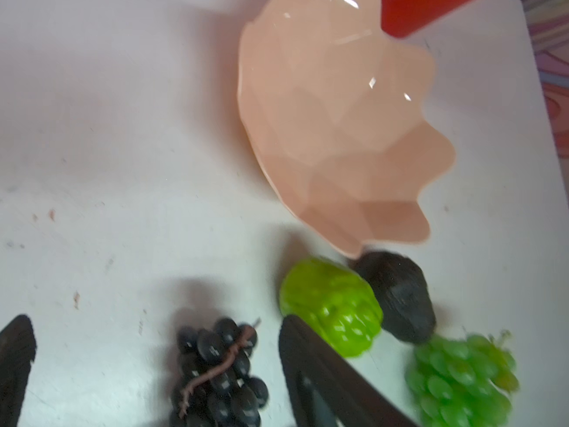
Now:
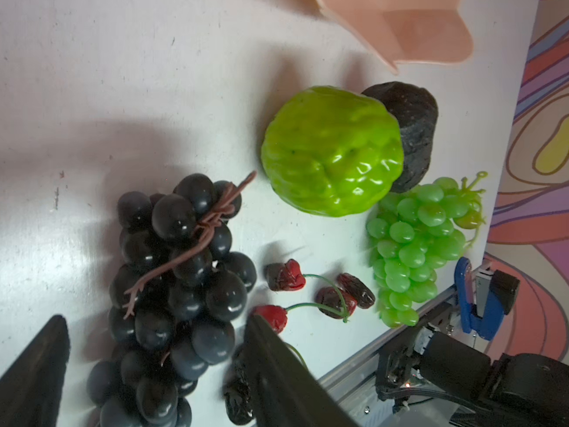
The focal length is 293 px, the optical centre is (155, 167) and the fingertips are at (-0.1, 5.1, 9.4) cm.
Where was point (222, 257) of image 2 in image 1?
[243, 377]
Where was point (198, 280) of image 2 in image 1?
[226, 391]
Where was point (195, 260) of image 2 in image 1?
[223, 376]
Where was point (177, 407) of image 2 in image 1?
out of view
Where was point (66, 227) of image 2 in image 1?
[145, 347]
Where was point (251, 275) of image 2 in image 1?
[264, 394]
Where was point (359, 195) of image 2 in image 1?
[346, 341]
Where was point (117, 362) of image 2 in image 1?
out of view
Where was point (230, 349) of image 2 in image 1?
out of view
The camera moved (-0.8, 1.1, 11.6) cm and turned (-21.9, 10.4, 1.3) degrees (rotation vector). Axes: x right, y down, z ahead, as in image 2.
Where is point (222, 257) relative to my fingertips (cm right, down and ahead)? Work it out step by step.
Match in image 1: (243, 377)
Lens distortion: small
Without the rotation = (243, 377) rotated by (21.9, -10.4, -1.3) degrees = (180, 233)
Disparity in x = 180 − 222 = -42 px
Pixels from centre = 180 − 155 = 25 px
Depth = (focal length × move right − pixels from centre × move ahead) ÷ disparity = (293 × (-0.8) − 25 × 11.6) ÷ (-42) = (-234.4 − 290) ÷ (-42) = -524.4 ÷ (-42) = 12.5 cm
Right of the camera ≈ 2.9 cm
Down from the camera ≈ 3.6 cm
Offset = (right, down, depth) − fingertips = (2.9, 3.6, 12.5) − (-0.1, 5.1, 9.4) = (3.0, -1.5, 3.1) cm
Between the fingers? no
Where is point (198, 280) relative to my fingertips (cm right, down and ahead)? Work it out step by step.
Match in image 1: (226, 391)
Lens distortion: small, but non-square pixels can throw off triangulation
Depth by eye ≈ 12.0 cm
Right of the camera ≈ 1.8 cm
Down from the camera ≈ 4.3 cm
Offset = (right, down, depth) − fingertips = (1.8, 4.3, 12.0) − (-0.1, 5.1, 9.4) = (1.9, -0.8, 2.6) cm
Between the fingers? no
